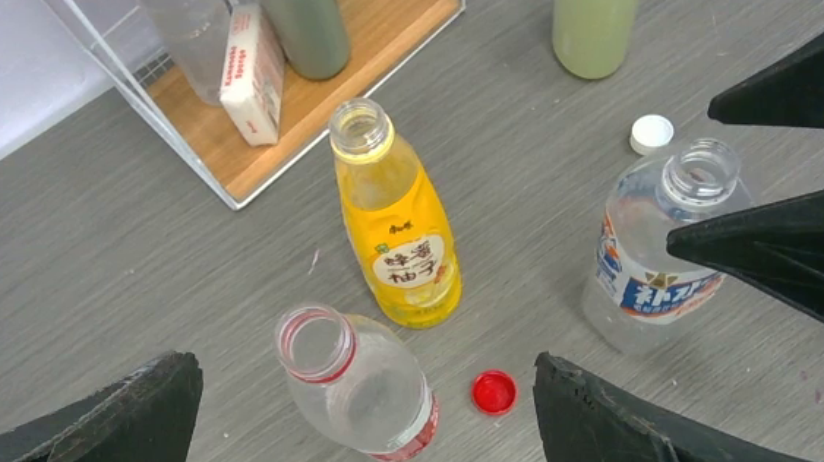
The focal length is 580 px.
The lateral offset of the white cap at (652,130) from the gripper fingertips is 22.5 cm right.
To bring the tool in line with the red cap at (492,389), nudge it right.
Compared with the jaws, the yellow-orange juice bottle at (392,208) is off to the right.
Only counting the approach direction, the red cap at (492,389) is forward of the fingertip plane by 13.4 cm.
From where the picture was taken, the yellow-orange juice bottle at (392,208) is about 30.0 cm away.
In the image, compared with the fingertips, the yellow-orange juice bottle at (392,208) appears higher.
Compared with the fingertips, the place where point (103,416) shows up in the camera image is lower.
